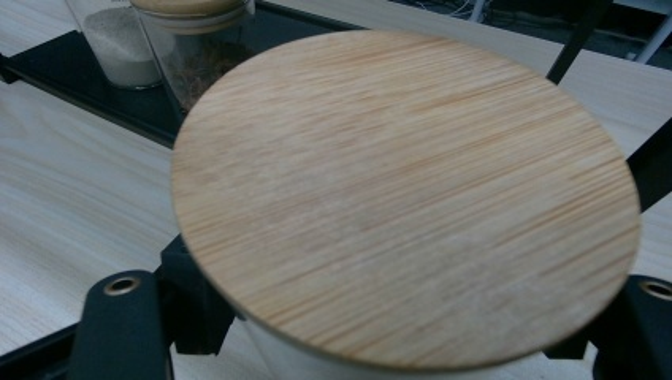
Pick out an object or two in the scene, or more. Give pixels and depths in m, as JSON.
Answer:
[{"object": "round bamboo lid", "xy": [404, 197], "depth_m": 0.063}]

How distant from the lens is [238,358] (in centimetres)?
15.4

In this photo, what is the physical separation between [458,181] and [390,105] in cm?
2.5

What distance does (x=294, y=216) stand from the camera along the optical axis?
0.198 feet

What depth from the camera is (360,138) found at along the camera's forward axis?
0.072 meters

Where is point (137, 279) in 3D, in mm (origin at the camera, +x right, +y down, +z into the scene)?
(-43, 19, 74)

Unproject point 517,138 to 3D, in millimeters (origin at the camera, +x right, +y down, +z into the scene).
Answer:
(39, -11, 73)

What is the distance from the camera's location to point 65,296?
168mm

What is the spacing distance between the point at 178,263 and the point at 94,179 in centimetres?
18.3

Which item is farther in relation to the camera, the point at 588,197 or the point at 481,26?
the point at 481,26

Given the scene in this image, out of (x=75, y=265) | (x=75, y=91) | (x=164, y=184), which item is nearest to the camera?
(x=75, y=265)

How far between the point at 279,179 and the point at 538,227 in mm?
47

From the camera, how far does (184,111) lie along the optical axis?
0.225 metres

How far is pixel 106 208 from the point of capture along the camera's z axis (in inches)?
7.97

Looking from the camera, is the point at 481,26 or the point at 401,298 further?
the point at 481,26

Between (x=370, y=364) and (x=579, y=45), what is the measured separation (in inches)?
11.44

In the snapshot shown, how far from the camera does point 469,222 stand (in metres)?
0.060

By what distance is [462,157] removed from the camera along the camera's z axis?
0.227 feet
